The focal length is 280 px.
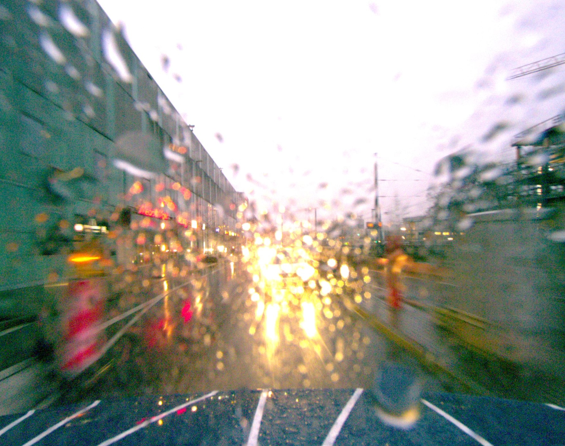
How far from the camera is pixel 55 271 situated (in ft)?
43.6

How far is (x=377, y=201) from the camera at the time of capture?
27.0m

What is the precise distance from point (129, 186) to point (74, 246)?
24.9ft

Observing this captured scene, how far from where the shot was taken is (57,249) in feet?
44.5

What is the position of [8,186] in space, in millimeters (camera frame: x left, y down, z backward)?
(11492, -1508, -11208)

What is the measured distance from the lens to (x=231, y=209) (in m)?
71.1

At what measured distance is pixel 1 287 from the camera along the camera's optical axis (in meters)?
10.5

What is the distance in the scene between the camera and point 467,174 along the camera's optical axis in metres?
67.5

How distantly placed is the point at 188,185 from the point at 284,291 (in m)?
29.4

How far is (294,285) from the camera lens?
1027cm

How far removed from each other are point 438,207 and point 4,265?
7307cm

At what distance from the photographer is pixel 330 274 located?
1245cm

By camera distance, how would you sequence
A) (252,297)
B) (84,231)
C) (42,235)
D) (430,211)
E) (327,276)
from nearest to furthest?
(252,297) < (327,276) < (42,235) < (84,231) < (430,211)

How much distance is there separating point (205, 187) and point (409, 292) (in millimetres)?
42212

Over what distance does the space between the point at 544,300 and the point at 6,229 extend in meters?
19.3

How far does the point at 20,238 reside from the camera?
37.9 ft

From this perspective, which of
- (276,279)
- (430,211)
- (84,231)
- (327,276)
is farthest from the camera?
(430,211)

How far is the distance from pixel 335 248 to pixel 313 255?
21.5 meters

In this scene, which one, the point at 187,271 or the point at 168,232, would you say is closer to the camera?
the point at 187,271

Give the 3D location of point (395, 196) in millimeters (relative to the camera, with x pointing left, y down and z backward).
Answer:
(-8426, -1880, -21920)

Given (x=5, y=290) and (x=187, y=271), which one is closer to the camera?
(x=5, y=290)

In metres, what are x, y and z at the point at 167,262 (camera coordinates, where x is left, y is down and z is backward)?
(11.82, 4.04, -27.59)
